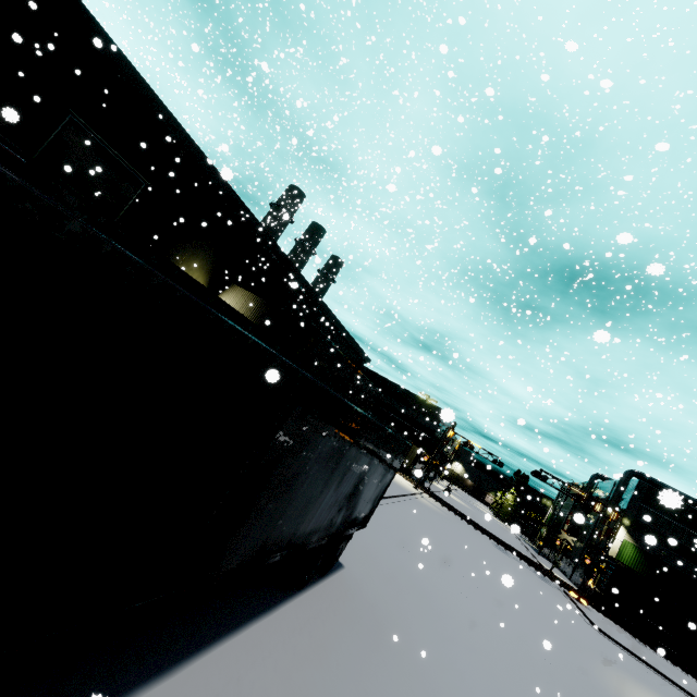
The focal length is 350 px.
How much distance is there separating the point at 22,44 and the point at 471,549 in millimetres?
35124

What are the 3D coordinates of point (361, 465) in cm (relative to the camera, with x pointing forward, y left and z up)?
(716, -26, -241)

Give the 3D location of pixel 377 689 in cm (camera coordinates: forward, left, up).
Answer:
(612, -51, -600)

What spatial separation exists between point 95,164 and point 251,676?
19.4m

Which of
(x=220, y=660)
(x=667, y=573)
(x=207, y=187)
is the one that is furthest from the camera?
(x=667, y=573)

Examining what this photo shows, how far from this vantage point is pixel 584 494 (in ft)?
116

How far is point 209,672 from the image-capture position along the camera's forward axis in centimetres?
457

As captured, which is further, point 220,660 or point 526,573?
point 526,573

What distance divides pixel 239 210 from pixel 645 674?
36.7 m

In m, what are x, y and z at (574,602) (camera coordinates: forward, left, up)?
(29.94, -19.41, -21.85)

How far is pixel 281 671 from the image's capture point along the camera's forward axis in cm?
528

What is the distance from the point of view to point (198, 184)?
19.4 metres

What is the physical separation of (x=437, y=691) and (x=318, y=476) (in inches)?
225

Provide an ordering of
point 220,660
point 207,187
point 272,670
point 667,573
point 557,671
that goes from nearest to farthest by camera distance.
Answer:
point 220,660, point 272,670, point 557,671, point 207,187, point 667,573

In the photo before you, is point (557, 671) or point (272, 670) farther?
point (557, 671)

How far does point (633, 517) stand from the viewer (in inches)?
1609

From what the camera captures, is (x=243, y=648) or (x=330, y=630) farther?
(x=330, y=630)

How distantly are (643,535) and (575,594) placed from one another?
49.2 feet

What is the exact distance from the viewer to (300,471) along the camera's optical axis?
4887 millimetres

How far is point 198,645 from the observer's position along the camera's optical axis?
191 inches

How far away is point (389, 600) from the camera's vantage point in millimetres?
9688

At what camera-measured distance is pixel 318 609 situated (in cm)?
733

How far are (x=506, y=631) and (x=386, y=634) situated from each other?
27.6ft
